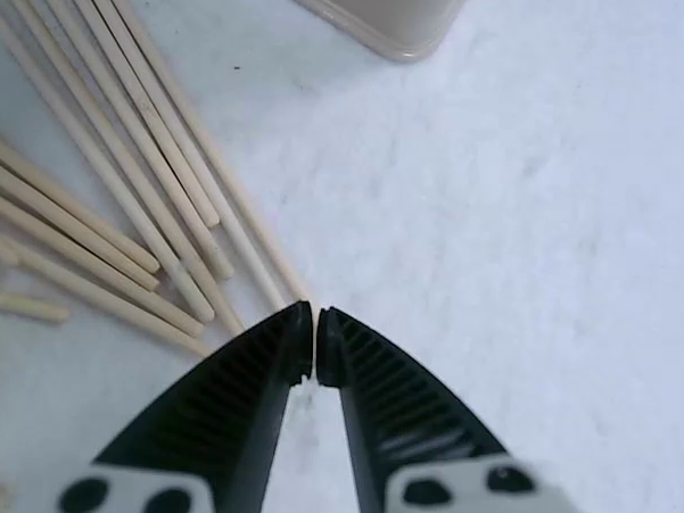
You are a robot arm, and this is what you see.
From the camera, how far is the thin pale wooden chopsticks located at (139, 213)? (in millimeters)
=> 178 mm
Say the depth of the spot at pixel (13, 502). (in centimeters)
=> 15.8 cm
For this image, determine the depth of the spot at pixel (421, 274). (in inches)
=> 7.7 in
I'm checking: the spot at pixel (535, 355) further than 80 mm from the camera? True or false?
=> true
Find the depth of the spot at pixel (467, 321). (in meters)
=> 0.196 m
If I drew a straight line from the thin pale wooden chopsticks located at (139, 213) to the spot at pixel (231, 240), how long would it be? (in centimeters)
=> 3.3 cm
